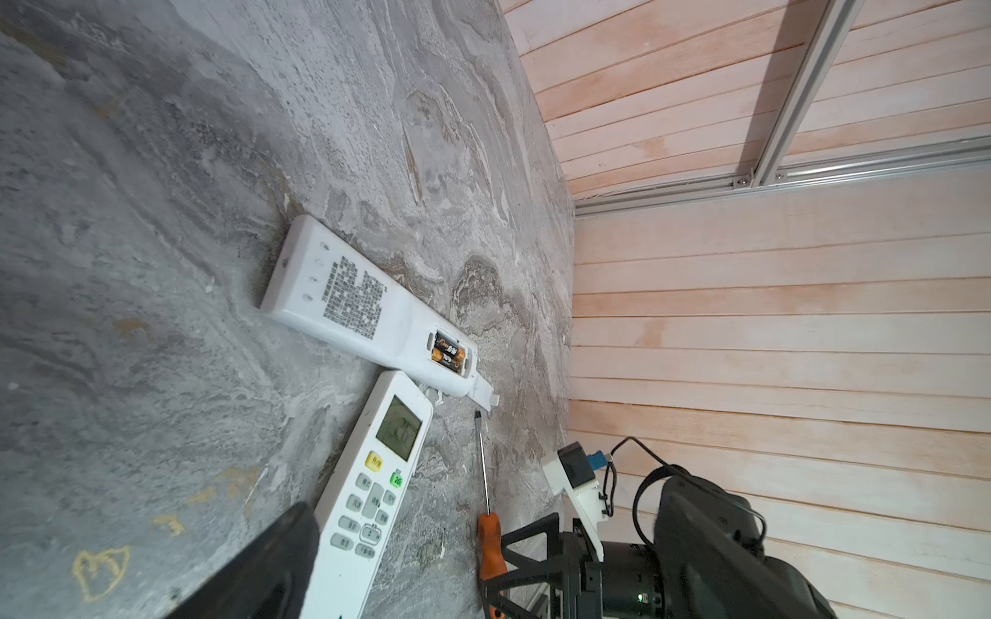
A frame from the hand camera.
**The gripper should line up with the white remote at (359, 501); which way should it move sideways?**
left

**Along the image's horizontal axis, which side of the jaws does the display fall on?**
left

